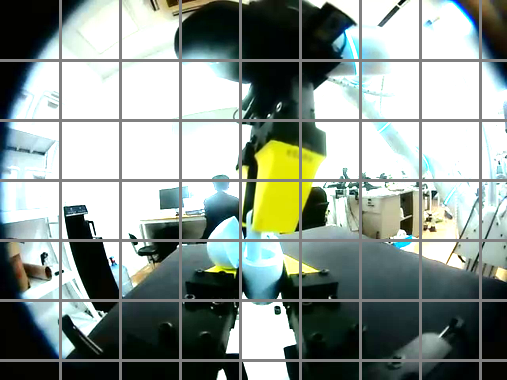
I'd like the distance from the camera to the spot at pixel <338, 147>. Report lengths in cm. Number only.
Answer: 275
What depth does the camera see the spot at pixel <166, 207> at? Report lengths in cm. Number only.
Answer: 226
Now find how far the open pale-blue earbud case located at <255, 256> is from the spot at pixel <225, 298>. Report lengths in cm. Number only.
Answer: 3
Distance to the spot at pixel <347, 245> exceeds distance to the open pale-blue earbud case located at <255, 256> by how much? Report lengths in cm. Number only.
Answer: 34
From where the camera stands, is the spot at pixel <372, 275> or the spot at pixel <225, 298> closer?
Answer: spot at pixel <225, 298>
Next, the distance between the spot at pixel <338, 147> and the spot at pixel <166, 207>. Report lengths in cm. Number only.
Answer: 309
